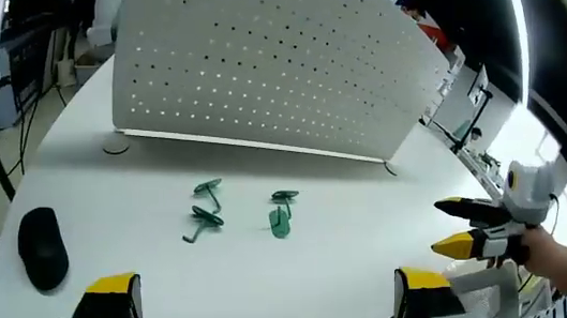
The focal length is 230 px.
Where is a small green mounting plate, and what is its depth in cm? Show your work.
Pixel: (279, 218)
Opposite edges: (277, 209), (282, 237)
Span in pixels = sqrt((282 - 277)^2 + (237 - 209)^2) = 28 px
Real span: about 4.1 cm
Depth = focal length * real span / span in pixels = 230 * 4.1 / 28 = 33.7 cm
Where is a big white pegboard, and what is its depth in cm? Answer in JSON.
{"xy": [252, 40], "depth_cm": 29.8}
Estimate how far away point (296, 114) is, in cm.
41.8
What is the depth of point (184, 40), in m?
0.27
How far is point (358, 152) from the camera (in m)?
0.56
